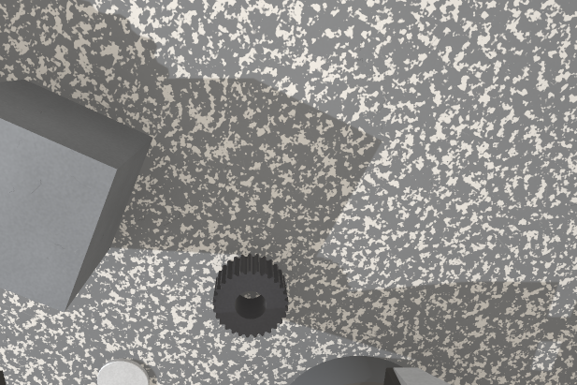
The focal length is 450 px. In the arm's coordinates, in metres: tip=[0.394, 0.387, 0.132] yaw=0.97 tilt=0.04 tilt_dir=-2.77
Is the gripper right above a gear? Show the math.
Gear: at (246, 308)
Where the gripper would land: (210, 293)
Gap right in the image ≈ 0.013 m
Gap up in the image ≈ -0.002 m
Image right, in the arm's axes = (cos(yaw), sin(yaw)) = (cos(0.97), sin(0.97)) = (0.565, 0.825)
Image up, in the arm's axes = (-sin(yaw), cos(yaw)) = (-0.825, 0.565)
Move = gap right · image right + gap up · image up = 0.013 · (0.565, 0.825) + (-0.002) · (-0.825, 0.565) = (0.009, 0.010) m
Target = tip + move = (0.394, 0.387) + (0.009, 0.010) = (0.403, 0.397) m
Length of the move = √(0.009² + 0.010²) = 0.013 m
Lined up (within 0.02 m)? 0.013 < 0.02, so yes
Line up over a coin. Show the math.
Coin: at (122, 380)
Where the gripper would land: (210, 293)
Gap right in the image ≈ -0.034 m
Gap up in the image ≈ -0.038 m
Image right, in the arm's axes = (cos(yaw), sin(yaw)) = (cos(0.97), sin(0.97)) = (0.565, 0.825)
Image up, in the arm's axes = (-sin(yaw), cos(yaw)) = (-0.825, 0.565)
Move = gap right · image right + gap up · image up = -0.034 · (0.565, 0.825) + (-0.038) · (-0.825, 0.565) = (0.012, -0.050) m
Target = tip + move = (0.394, 0.387) + (0.012, -0.050) = (0.406, 0.337) m
Length of the move = √(0.012² + (-0.050)²) = 0.051 m
Already lined up (within 0.02 m)? 0.051 ≥ 0.02, so no
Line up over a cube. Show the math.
Cube: at (21, 188)
Where the gripper would land: (210, 293)
Gap right in the image ≈ -0.040 m
Gap up in the image ≈ 0.051 m
Image right, in the arm's axes = (cos(yaw), sin(yaw)) = (cos(0.97), sin(0.97)) = (0.565, 0.825)
Image up, in the arm's axes = (-sin(yaw), cos(yaw)) = (-0.825, 0.565)
Move = gap right · image right + gap up · image up = -0.040 · (0.565, 0.825) + 0.051 · (-0.825, 0.565) = (-0.065, -0.004) m
Target = tip + move = (0.394, 0.387) + (-0.065, -0.004) = (0.329, 0.383) m
Length of the move = √((-0.065)² + (-0.004)²) = 0.065 m
Already lined up (within 0.02 m)? 0.065 ≥ 0.02, so no
